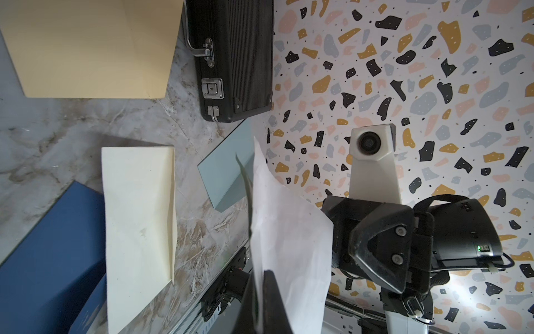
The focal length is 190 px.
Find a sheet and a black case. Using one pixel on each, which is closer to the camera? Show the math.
Sheet: at (138, 169), depth: about 23.4 cm
Black case: at (234, 23), depth: about 27.9 cm
Depths: 23.4 < 27.9
Answer: sheet
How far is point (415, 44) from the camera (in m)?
0.486
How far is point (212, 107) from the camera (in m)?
0.311
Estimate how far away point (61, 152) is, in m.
0.175
